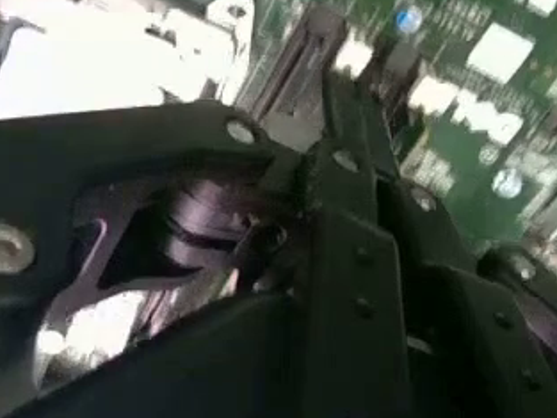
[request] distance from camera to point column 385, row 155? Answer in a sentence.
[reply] It's 0.139 metres away.
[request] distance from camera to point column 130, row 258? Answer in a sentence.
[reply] It's 0.105 metres away.
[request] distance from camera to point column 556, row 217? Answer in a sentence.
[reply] It's 0.206 metres away.
